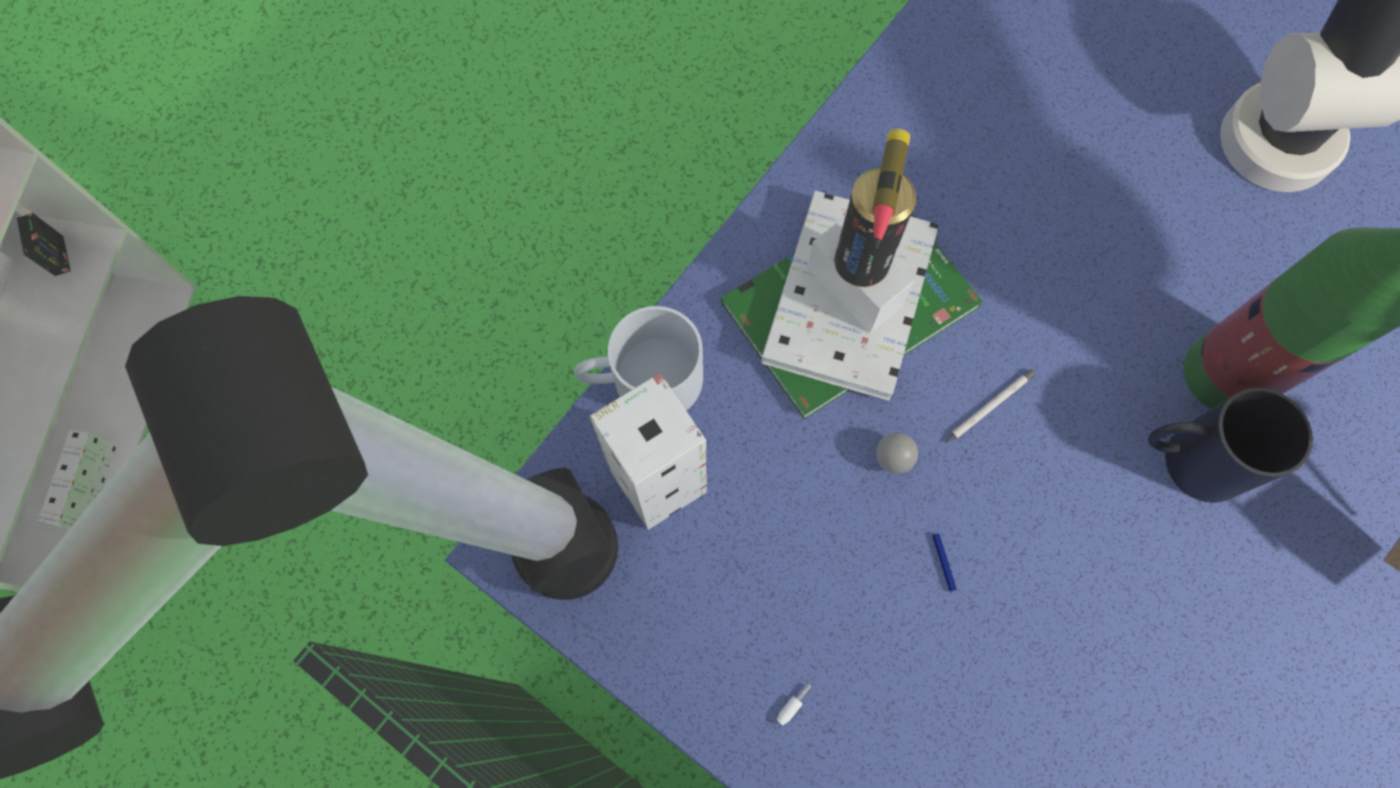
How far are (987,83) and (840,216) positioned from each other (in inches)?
10.09

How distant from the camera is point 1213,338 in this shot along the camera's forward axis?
969 millimetres

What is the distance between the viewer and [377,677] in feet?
2.977

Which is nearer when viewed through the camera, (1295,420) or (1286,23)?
(1295,420)

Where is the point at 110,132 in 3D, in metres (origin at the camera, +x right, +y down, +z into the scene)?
(-1.230, -0.545, 2.115)

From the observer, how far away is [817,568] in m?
0.968

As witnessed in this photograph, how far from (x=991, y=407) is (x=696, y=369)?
0.991 feet

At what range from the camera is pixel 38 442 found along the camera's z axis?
164.1 cm

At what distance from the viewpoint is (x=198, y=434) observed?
15.90 inches

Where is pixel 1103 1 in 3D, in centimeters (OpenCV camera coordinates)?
(46.4, -45.1, 116.6)

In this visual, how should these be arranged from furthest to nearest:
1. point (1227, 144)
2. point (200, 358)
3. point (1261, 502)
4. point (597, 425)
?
point (1227, 144)
point (1261, 502)
point (597, 425)
point (200, 358)

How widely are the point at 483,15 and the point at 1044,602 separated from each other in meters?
1.791

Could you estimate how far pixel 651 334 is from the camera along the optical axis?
1.025 m

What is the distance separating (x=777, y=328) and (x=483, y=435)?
102.9 cm

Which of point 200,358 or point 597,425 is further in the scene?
point 597,425

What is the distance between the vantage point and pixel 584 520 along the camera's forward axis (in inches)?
33.85

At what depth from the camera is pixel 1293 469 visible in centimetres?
88.1
